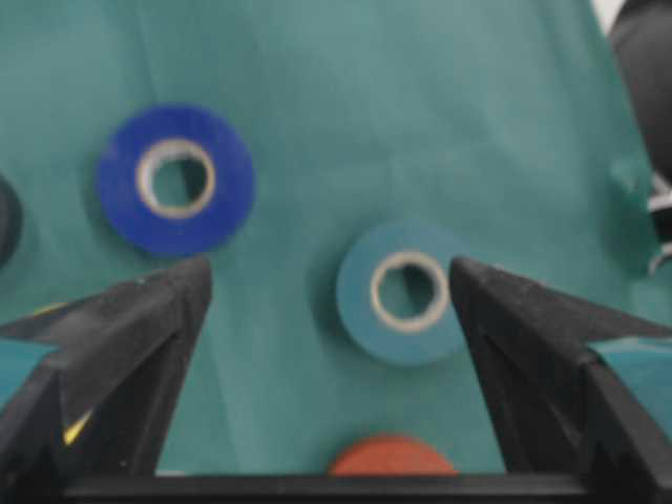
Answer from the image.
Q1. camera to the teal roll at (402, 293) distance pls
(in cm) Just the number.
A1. 35

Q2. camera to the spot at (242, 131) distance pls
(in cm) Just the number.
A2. 35

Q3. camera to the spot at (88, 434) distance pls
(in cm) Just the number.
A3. 13

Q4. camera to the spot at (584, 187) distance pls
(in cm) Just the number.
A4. 35

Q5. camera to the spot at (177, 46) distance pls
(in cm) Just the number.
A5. 35

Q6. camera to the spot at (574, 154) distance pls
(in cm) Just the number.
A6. 36

